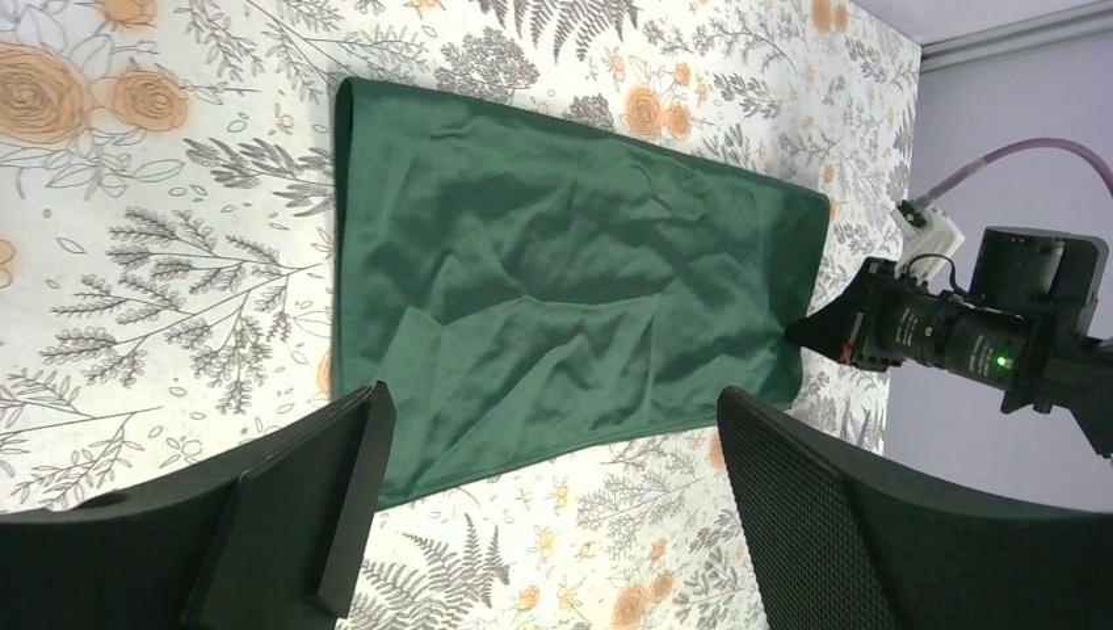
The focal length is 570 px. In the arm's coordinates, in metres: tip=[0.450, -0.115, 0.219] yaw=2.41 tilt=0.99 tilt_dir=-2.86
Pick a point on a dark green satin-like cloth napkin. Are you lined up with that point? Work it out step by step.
Dark green satin-like cloth napkin: pixel (578, 268)
Going straight down, the gripper lands at: (324, 331)
Offset right in the image ≈ 0.178 m
Offset up in the image ≈ 0.036 m
Image right, in the arm's axes = (cos(yaw), sin(yaw)) = (cos(2.41), sin(2.41)) = (-0.744, 0.668)
Image up, in the arm's axes = (-sin(yaw), cos(yaw)) = (-0.668, -0.744)
Move = offset right × image right + offset up × image up = 0.178 × (-0.744, 0.668) + 0.036 × (-0.668, -0.744) = (-0.156, 0.092) m
New position = tip + move = (0.450, -0.115) + (-0.156, 0.092) = (0.294, -0.023) m
Length of the move = √((-0.156)² + 0.092²) = 0.181 m
Lined up (within 0.02 m)? 0.181 ≥ 0.02, so no
